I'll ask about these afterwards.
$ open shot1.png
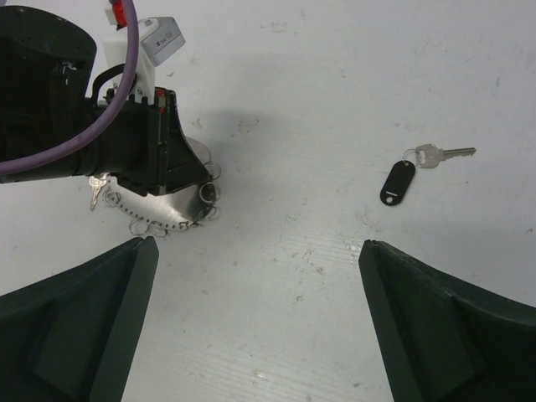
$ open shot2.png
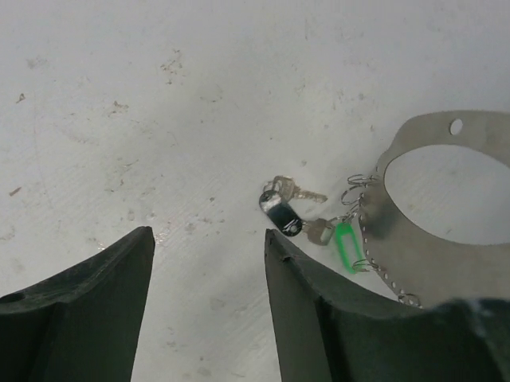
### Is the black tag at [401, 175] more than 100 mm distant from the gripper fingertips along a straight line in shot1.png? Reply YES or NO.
YES

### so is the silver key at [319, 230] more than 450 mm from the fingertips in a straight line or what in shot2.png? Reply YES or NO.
NO

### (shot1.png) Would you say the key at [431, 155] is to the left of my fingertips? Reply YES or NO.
NO

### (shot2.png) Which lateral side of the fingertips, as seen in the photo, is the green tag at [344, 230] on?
right

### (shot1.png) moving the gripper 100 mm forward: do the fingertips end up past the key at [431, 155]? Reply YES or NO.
NO

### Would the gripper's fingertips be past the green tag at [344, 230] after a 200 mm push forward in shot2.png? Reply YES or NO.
YES

